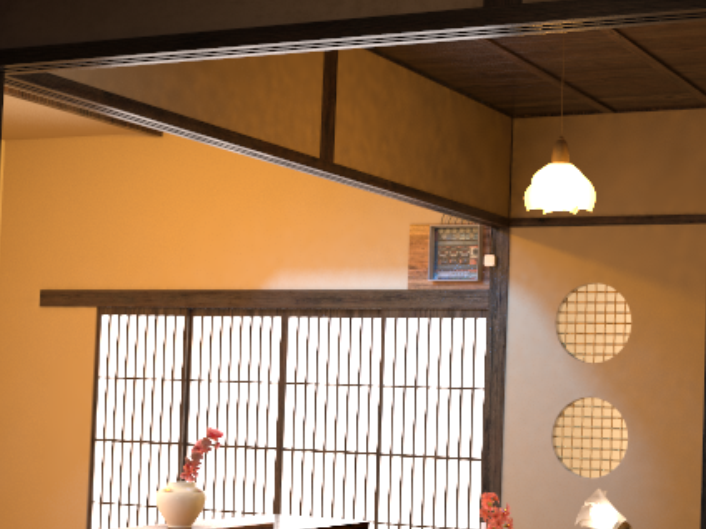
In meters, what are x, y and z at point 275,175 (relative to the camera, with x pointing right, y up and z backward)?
(-0.44, 0.51, -8.68)

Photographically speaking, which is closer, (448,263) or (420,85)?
(420,85)

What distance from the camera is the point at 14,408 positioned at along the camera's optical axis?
373 inches

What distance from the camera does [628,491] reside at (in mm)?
7412

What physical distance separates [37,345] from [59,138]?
130 cm

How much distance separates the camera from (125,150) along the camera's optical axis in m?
9.24

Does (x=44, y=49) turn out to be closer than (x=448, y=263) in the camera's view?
Yes

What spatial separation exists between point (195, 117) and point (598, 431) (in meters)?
4.65

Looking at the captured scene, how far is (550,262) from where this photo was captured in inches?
305

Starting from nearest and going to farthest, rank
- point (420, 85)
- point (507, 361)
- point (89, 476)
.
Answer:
point (420, 85) < point (507, 361) < point (89, 476)

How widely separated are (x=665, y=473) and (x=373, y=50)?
2.59 metres

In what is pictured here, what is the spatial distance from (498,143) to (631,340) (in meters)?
1.26

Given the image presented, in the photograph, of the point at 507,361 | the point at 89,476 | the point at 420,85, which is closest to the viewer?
the point at 420,85

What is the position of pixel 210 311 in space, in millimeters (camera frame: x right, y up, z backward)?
(-835, -285, -8870)

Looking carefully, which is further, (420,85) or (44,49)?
(420,85)

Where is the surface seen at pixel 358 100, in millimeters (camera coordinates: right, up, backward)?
(30, 715, -6516)

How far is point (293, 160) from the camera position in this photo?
6040 millimetres

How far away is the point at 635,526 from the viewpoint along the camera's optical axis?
7.38m

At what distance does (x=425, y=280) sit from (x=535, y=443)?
43.5 inches

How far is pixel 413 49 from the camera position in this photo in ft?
21.5

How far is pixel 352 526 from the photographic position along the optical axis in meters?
6.20

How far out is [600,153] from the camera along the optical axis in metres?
7.67

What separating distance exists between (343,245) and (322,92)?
87.9 inches
